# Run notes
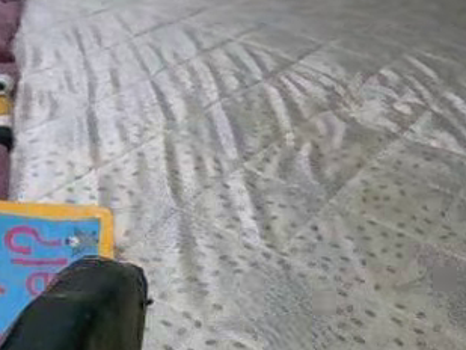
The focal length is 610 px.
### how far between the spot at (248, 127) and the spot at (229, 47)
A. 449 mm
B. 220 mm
B

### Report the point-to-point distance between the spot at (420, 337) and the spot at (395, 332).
19 mm.

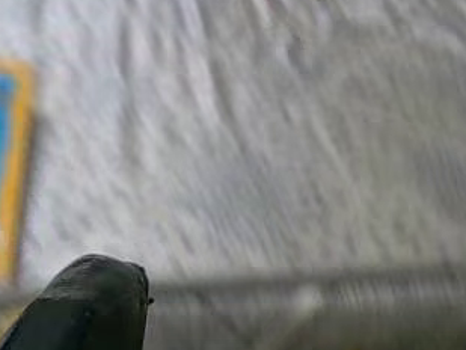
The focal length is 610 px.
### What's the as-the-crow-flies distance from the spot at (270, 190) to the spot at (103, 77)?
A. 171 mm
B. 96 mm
A

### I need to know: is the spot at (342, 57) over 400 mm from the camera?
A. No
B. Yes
B

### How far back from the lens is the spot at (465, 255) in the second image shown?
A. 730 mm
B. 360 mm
B

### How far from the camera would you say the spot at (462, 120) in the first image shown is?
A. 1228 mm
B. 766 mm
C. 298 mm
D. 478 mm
B

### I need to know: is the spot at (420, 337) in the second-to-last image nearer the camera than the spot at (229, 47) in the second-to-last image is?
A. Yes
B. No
A

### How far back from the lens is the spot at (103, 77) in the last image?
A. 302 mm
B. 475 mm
B

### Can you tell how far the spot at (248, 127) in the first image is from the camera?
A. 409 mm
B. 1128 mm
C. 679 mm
C

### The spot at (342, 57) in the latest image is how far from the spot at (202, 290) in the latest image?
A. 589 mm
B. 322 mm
B

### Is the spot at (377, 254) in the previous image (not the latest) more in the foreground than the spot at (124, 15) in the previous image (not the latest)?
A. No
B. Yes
B

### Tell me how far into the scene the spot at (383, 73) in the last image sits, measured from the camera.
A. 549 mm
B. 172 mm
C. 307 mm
A

